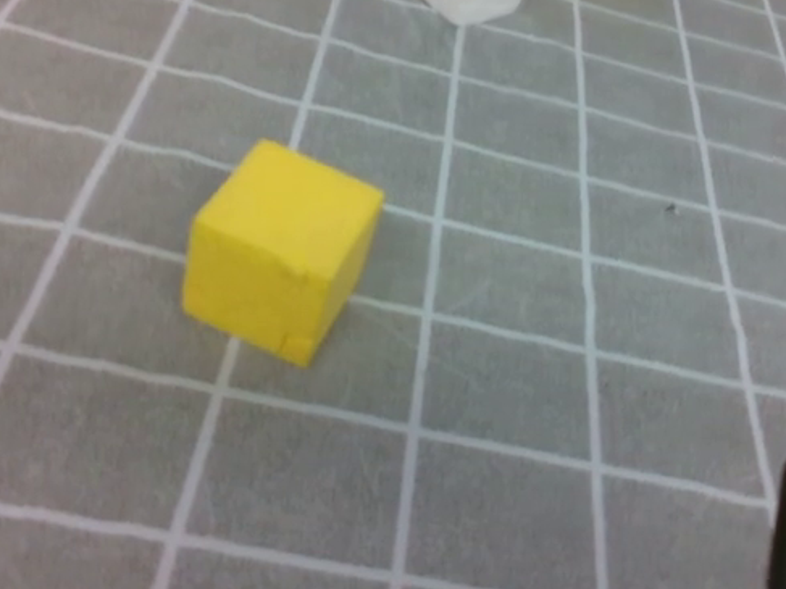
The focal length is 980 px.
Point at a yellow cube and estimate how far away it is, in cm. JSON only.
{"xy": [280, 250], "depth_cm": 21.9}
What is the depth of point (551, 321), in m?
0.275
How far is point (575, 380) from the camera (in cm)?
26.3
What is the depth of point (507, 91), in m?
0.348
